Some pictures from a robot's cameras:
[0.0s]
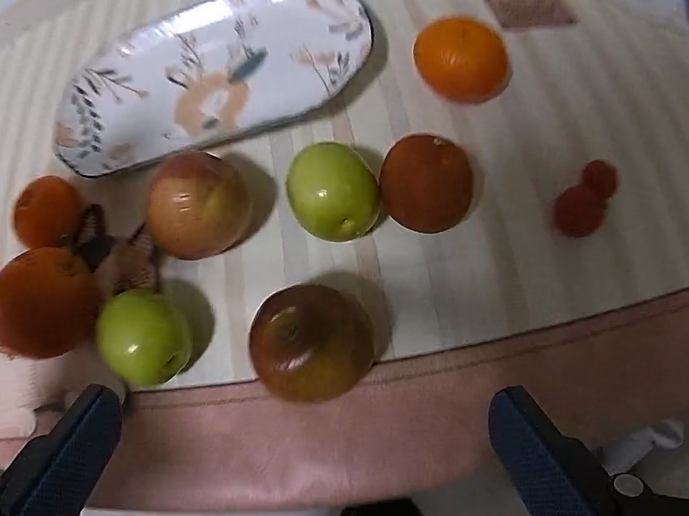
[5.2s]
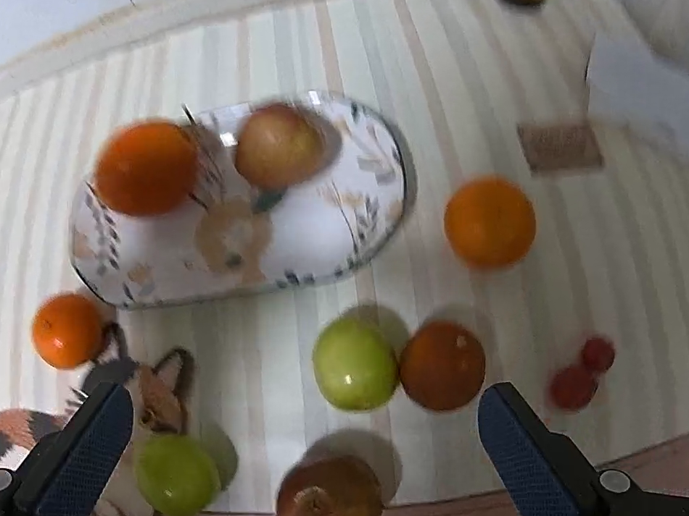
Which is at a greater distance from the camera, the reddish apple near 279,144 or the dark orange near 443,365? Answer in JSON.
{"estimate": "reddish apple"}
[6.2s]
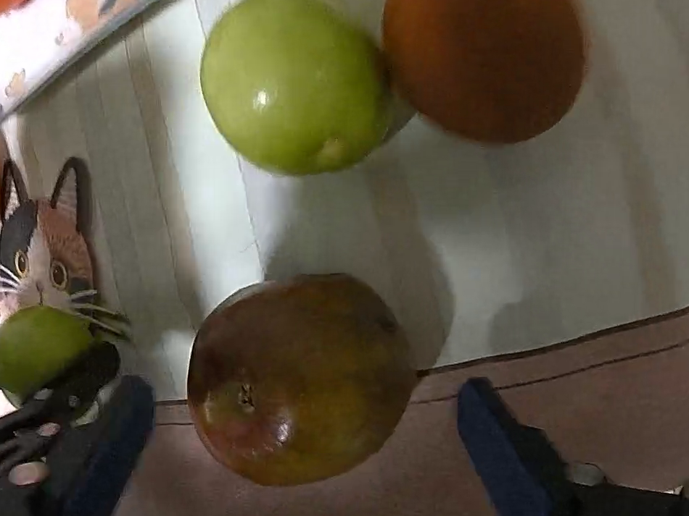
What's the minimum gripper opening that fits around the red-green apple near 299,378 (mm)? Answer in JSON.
{"estimate_mm": 66}
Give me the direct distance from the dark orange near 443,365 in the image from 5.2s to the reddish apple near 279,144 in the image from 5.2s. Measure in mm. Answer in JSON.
{"estimate_mm": 176}
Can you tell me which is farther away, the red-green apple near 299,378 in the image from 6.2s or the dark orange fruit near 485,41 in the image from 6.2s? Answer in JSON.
{"estimate": "red-green apple"}
